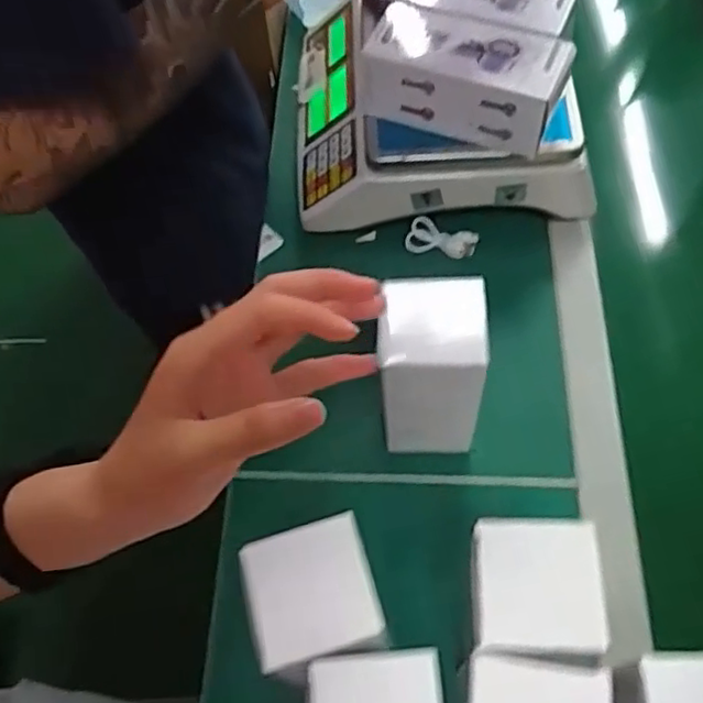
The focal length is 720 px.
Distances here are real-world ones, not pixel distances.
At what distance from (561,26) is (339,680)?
0.531 m

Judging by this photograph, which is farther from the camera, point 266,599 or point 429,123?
point 429,123

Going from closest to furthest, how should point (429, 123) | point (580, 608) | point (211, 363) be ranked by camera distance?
point (211, 363)
point (580, 608)
point (429, 123)

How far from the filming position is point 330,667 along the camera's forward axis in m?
0.404

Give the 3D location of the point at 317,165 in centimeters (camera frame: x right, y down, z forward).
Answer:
(-3.4, -18.8, 72.1)

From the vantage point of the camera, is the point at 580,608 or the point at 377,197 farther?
the point at 377,197

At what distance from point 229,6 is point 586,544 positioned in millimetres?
402

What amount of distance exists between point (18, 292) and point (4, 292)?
0.030 metres

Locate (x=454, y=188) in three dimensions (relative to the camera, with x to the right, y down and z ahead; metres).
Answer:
(0.097, -0.153, 0.674)

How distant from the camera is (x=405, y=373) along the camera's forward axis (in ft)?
1.647

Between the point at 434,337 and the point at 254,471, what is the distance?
22.4 centimetres

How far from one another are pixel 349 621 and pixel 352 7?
0.652 m

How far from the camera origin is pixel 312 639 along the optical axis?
1.339ft

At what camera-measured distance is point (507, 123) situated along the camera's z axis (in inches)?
23.78

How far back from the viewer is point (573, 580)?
418 mm

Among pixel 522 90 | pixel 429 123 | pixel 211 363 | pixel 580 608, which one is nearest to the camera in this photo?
pixel 211 363

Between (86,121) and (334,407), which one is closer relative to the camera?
(86,121)

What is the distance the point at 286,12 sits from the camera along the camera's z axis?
87.4cm

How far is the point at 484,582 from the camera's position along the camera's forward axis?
16.57 inches

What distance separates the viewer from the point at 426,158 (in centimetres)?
64.1

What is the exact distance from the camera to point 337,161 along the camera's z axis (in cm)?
70.1

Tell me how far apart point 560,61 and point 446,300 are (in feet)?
0.796

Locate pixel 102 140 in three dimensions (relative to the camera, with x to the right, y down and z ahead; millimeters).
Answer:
(-151, -128, 433)
